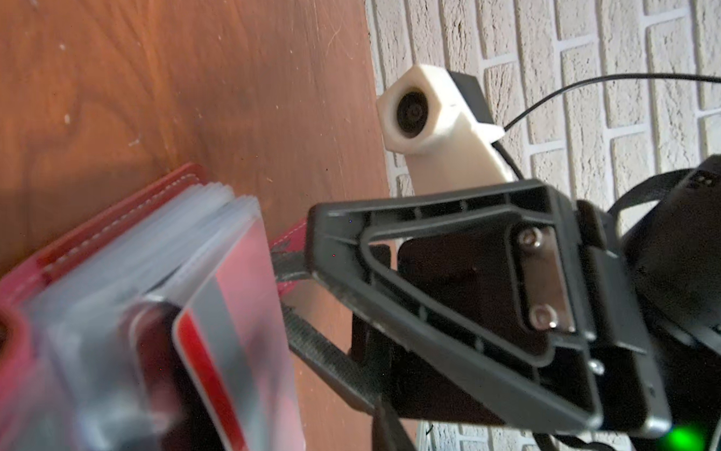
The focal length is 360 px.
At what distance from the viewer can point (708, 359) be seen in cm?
15.8

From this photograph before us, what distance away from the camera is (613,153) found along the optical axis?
1.693 feet

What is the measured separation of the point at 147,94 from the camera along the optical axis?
9.5 centimetres

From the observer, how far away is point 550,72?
51.6 centimetres

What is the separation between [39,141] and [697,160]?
0.648m

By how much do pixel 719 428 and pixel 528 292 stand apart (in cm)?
11.9

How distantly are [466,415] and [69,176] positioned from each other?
130mm

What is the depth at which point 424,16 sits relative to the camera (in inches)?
21.08

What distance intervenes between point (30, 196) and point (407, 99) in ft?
0.501

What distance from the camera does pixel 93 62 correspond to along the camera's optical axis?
79 mm

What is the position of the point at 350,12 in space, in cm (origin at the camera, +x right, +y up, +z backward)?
(-1.3, 22.0, -39.4)

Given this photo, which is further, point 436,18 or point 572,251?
point 436,18

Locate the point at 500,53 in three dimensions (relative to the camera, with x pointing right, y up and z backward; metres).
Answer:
(0.192, 0.226, -0.524)

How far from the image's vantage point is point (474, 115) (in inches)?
6.66

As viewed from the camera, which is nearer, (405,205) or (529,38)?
(405,205)

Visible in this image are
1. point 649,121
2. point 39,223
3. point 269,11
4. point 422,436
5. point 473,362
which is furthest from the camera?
point 422,436

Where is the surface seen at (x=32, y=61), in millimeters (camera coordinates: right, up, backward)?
(-67, 31, -65)

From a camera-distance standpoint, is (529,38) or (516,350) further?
(529,38)

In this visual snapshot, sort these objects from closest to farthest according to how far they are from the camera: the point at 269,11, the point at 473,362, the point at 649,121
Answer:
the point at 473,362 → the point at 269,11 → the point at 649,121

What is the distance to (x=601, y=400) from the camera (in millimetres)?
111

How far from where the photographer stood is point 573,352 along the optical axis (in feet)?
0.342

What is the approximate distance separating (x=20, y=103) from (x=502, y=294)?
12.5cm

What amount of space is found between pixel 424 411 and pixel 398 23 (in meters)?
0.535
